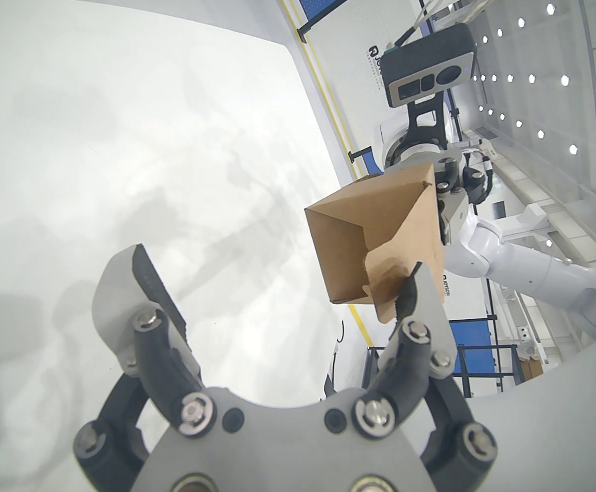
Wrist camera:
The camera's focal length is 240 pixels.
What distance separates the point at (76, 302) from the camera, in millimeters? 157mm
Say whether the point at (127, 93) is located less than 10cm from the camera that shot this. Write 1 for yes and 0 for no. 0
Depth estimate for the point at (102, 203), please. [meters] 0.185m
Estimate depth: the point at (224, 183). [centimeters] 31.0cm
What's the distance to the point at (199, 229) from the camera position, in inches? 10.4in
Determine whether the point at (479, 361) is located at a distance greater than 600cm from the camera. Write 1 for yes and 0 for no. 0
